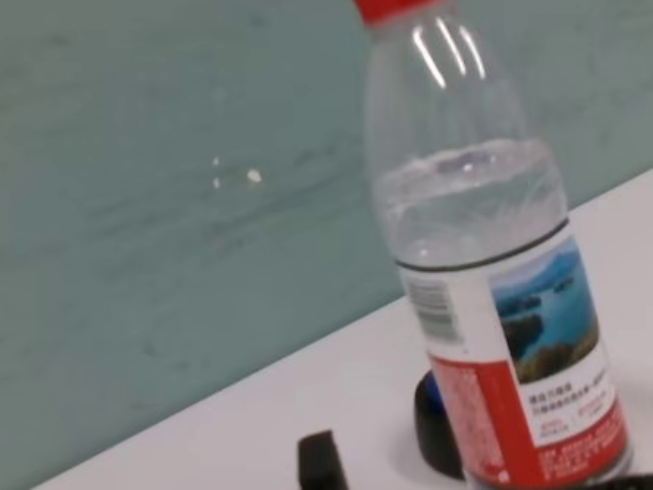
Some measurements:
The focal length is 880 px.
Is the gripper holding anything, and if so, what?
No, it doesn't appear to be holding anything
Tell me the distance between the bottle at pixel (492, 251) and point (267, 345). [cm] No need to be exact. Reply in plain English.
I'd say 33 cm.
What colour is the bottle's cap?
The bottle's cap is red.
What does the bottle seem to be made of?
Clear plastic
